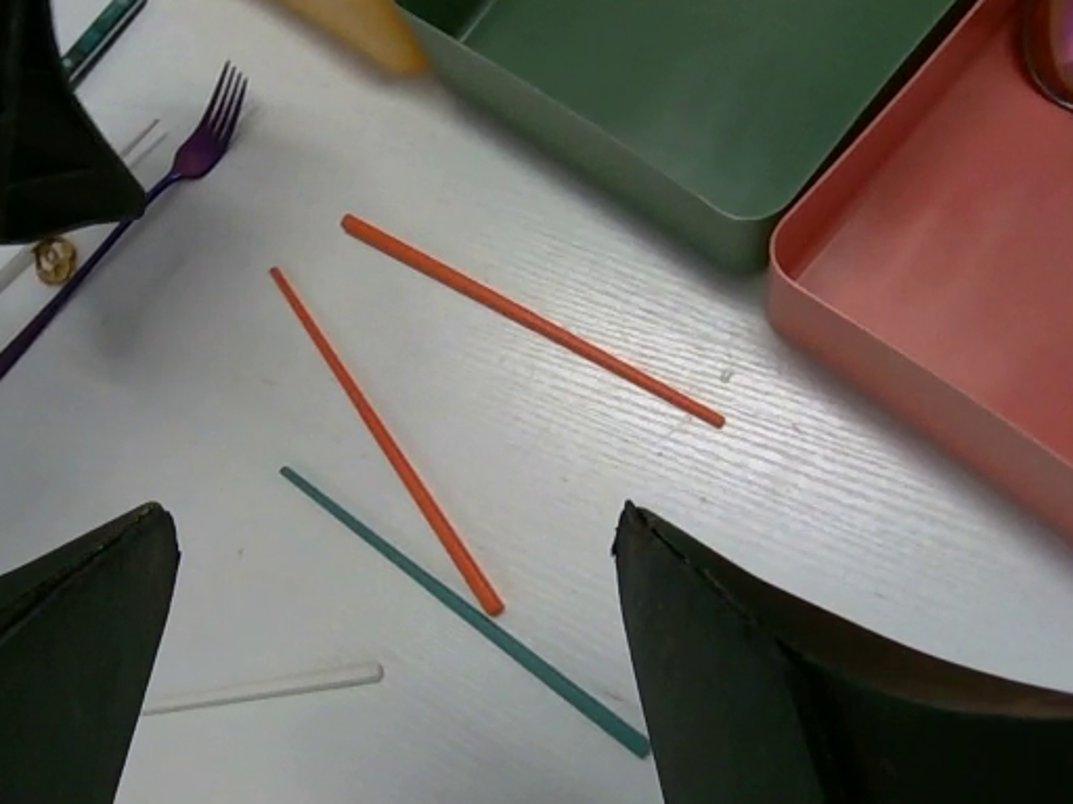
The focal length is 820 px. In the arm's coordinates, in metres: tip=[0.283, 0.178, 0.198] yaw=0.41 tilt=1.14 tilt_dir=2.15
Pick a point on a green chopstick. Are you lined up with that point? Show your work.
Green chopstick: at (493, 631)
Where the gripper would land if lowered straight down: (571, 575)
Gap right in the picture ~ -0.030 m
Gap up in the picture ~ -0.022 m
Picture right, in the arm's axes = (cos(yaw), sin(yaw)) = (cos(0.41), sin(0.41)) = (0.917, 0.399)
Picture up, in the arm's axes = (-sin(yaw), cos(yaw)) = (-0.399, 0.917)
Move = gap right * picture right + gap up * picture up = -0.030 * (0.917, 0.399) + (-0.022) * (-0.399, 0.917) = (-0.019, -0.032) m
New position = tip + move = (0.283, 0.178) + (-0.019, -0.032) = (0.264, 0.146) m
Distance to move = sqrt((-0.019)**2 + (-0.032)**2) = 0.037 m
Lined up (within 0.02 m)? 0.037 >= 0.02, so no
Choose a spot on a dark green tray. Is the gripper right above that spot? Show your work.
Dark green tray: at (692, 59)
Where the gripper would land if lowered straight down: (571, 575)
Gap right in the picture ~ 0.058 m
Gap up in the picture ~ 0.208 m
Picture right, in the arm's axes = (cos(yaw), sin(yaw)) = (cos(0.41), sin(0.41)) = (0.917, 0.399)
Picture up, in the arm's axes = (-sin(yaw), cos(yaw)) = (-0.399, 0.917)
Move = gap right * picture right + gap up * picture up = 0.058 * (0.917, 0.399) + 0.208 * (-0.399, 0.917) = (-0.030, 0.214) m
New position = tip + move = (0.283, 0.178) + (-0.030, 0.214) = (0.253, 0.392) m
Distance to move = sqrt((-0.030)**2 + 0.214**2) = 0.216 m
Lined up (within 0.02 m)? 0.216 >= 0.02, so no
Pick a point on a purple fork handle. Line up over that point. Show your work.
Purple fork handle: at (13, 352)
Where the gripper would land if lowered straight down: (571, 575)
Gap right in the picture ~ -0.289 m
Gap up in the picture ~ 0.116 m
Picture right, in the arm's axes = (cos(yaw), sin(yaw)) = (cos(0.41), sin(0.41)) = (0.917, 0.399)
Picture up, in the arm's axes = (-sin(yaw), cos(yaw)) = (-0.399, 0.917)
Move = gap right * picture right + gap up * picture up = -0.289 * (0.917, 0.399) + 0.116 * (-0.399, 0.917) = (-0.311, -0.009) m
New position = tip + move = (0.283, 0.178) + (-0.311, -0.009) = (-0.028, 0.169) m
Distance to move = sqrt((-0.311)**2 + (-0.009)**2) = 0.311 m
Lined up before the move (within 0.02 m)? 0.311 >= 0.02, so no
